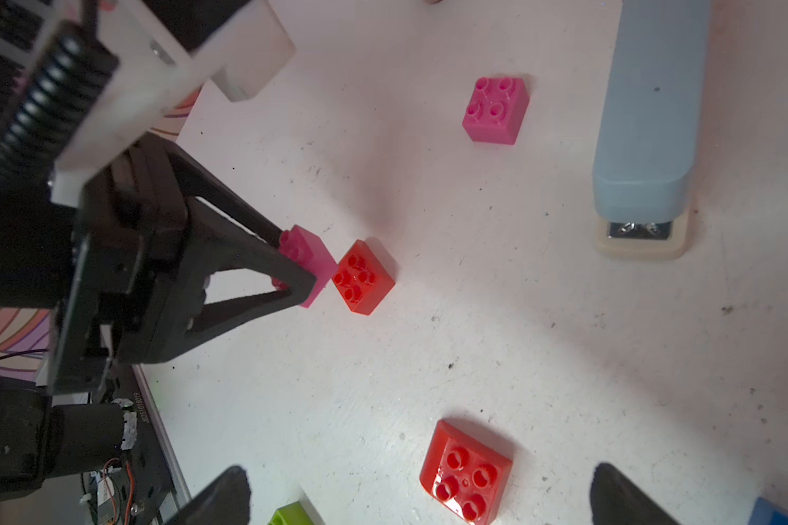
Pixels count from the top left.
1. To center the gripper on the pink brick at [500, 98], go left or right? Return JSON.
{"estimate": "right"}
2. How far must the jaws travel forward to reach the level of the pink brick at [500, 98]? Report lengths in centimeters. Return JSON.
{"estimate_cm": 19.0}
